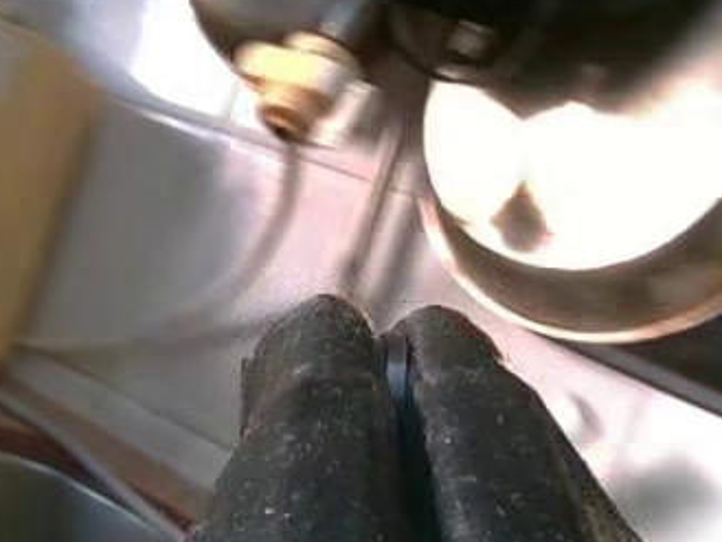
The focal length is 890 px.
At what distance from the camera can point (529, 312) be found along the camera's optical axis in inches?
22.85

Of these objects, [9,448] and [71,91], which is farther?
[71,91]

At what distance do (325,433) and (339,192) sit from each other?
0.618 meters

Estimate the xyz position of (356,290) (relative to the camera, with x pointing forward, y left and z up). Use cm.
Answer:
(66.1, 0.4, -1.5)

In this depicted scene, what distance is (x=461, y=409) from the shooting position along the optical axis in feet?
0.240

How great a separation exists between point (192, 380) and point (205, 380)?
0.040 ft

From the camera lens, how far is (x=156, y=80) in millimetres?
759

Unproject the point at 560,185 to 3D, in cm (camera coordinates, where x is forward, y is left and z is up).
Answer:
(55.0, -12.1, 5.2)

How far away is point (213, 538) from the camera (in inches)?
2.50

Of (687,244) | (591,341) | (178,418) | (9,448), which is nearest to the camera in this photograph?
(687,244)

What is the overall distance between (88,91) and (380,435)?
731mm

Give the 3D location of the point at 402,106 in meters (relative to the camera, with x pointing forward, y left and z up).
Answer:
(0.647, -0.029, 0.119)

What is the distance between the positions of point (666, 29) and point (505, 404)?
1.658 feet

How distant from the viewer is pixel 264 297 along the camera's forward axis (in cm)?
69.6

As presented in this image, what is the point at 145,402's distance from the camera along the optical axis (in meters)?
0.725

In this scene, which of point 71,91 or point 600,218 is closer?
point 600,218

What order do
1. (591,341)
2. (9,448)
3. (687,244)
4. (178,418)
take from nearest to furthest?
(687,244) → (591,341) → (9,448) → (178,418)

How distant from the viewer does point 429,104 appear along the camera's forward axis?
2.006ft

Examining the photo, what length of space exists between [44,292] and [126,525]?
0.834ft

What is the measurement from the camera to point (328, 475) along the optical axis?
0.064 metres

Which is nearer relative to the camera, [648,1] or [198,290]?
[648,1]

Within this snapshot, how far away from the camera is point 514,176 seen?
56.9 cm

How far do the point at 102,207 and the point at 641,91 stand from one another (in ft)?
1.502
